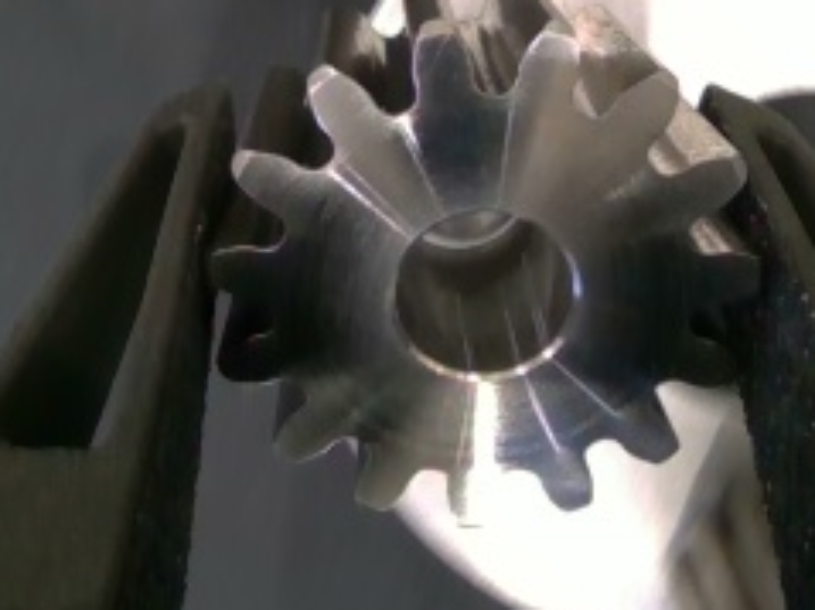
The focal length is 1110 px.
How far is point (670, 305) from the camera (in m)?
0.102
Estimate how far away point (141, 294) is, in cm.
9.4
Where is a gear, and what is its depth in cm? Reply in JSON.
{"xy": [499, 264], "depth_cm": 10.8}
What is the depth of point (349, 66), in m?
0.100
